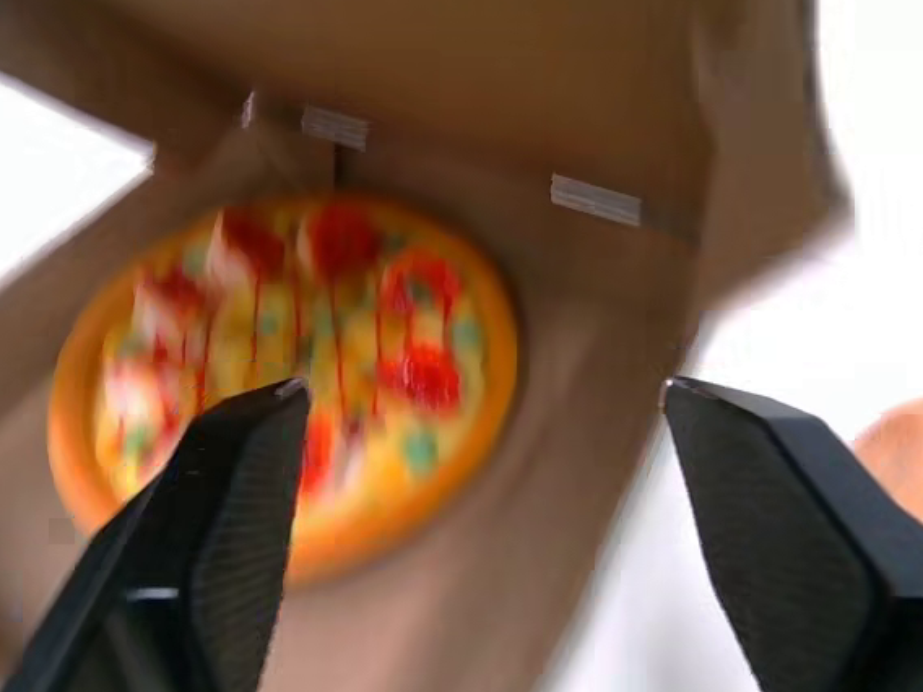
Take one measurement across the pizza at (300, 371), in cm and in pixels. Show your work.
Actual span ≈ 14.3 cm
Endpoints: (126, 299), (487, 449)
Apparent span = sqrt((487 - 126)^2 + (449 - 299)^2) = 391 px
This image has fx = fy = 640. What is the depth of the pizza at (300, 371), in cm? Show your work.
Depth = focal length * actual span / apparent span = 640 * 14.3 / 391 = 23.4 cm
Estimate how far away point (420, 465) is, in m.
0.203
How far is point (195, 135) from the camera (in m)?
0.272
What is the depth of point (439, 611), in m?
0.199
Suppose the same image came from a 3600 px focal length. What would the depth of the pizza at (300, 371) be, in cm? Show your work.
Depth = focal length * actual span / apparent span = 3600 * 14.3 / 391 = 131.7 cm
